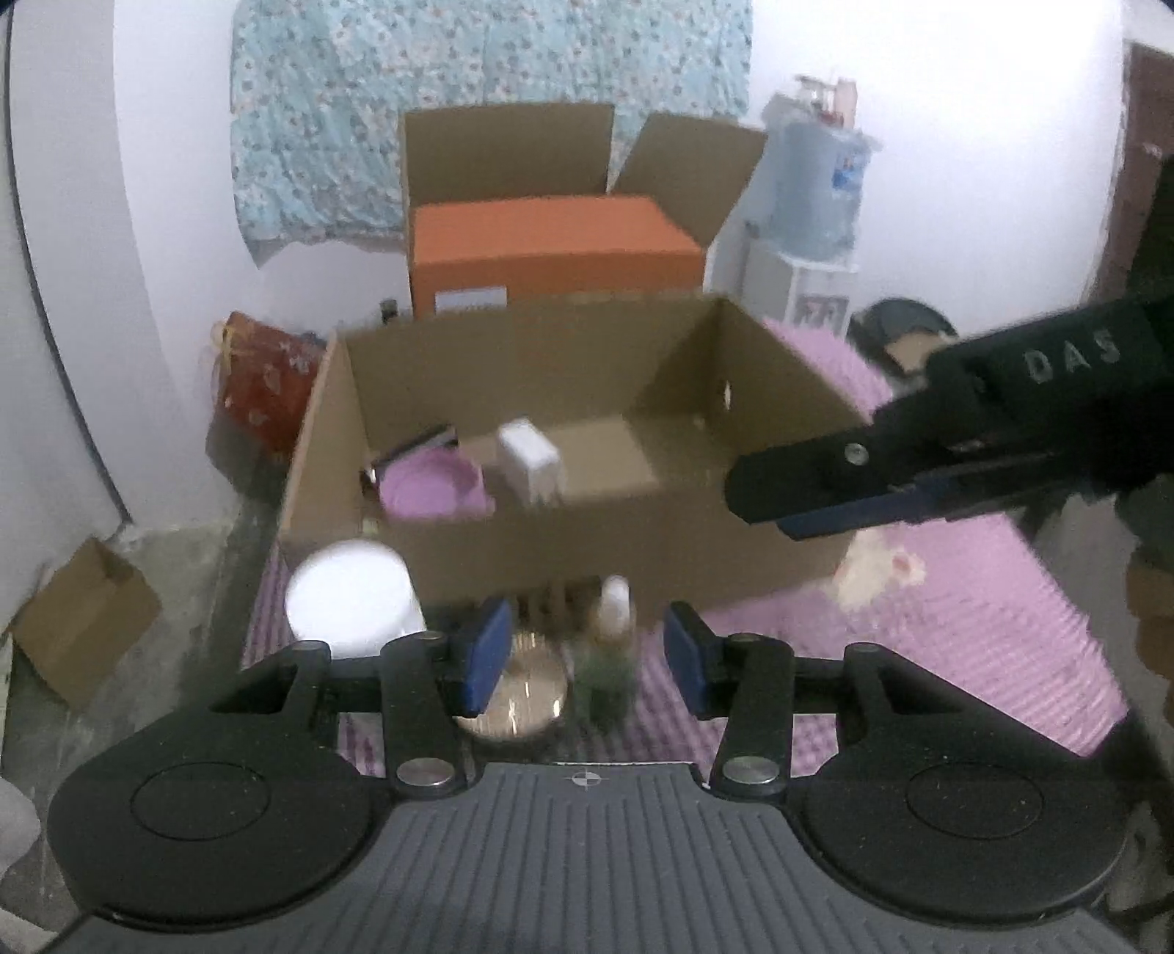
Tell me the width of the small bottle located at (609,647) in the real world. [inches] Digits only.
1.0
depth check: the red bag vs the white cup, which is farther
red bag
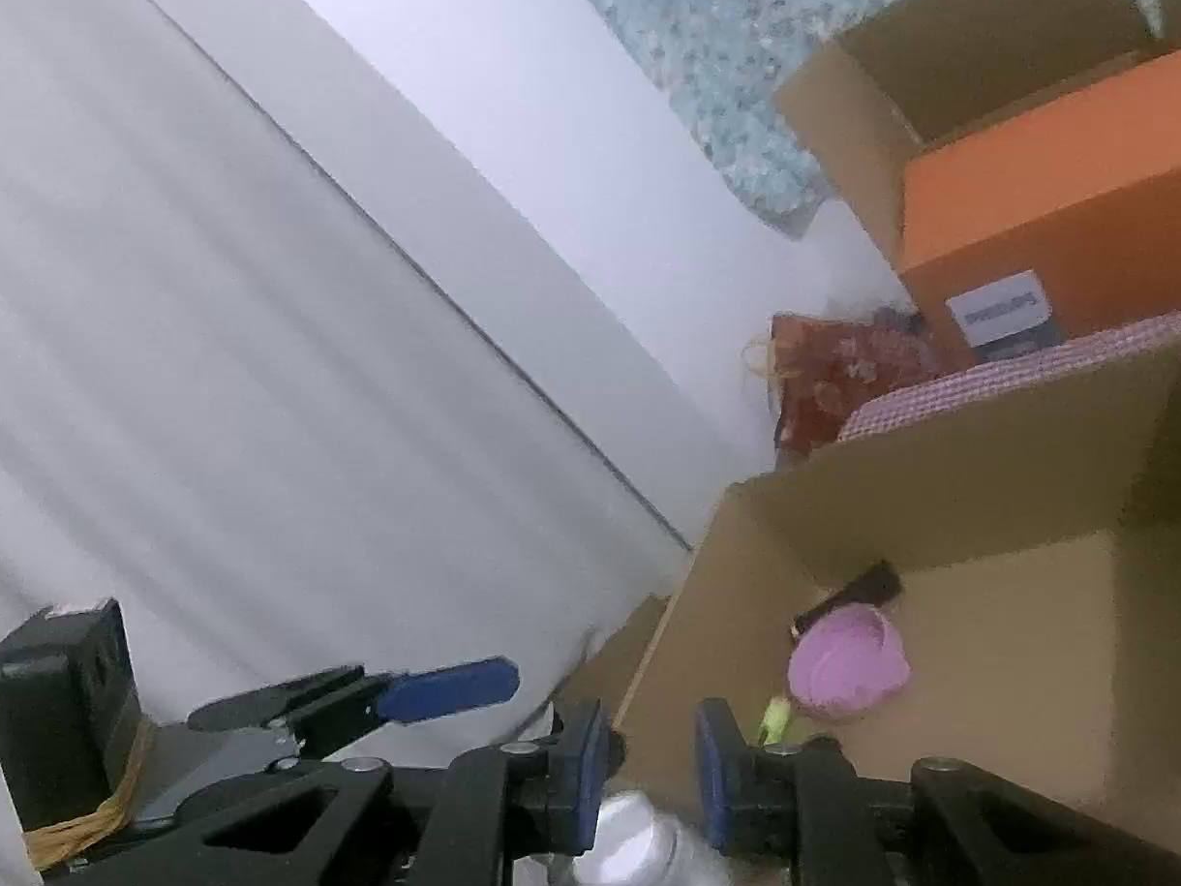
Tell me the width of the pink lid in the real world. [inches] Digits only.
2.8
